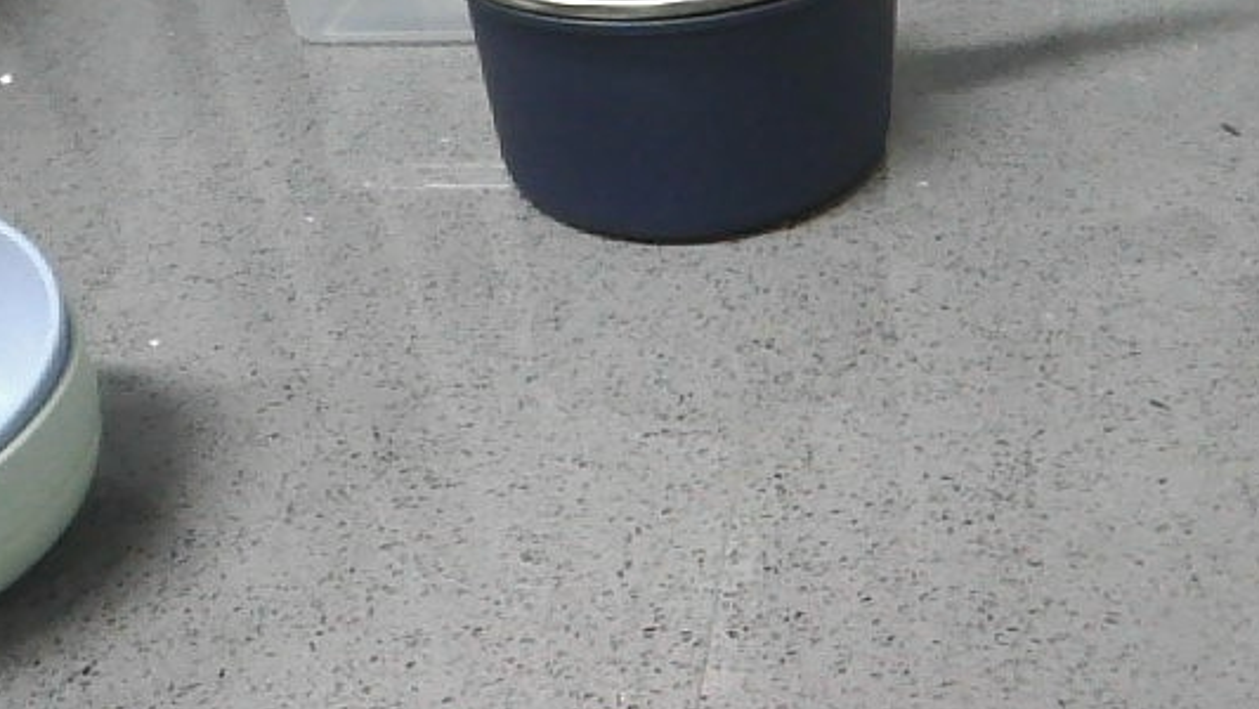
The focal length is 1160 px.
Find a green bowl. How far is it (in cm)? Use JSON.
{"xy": [20, 504], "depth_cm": 30.1}
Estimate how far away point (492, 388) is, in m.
0.382
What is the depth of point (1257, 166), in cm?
43.8
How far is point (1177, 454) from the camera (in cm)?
33.6
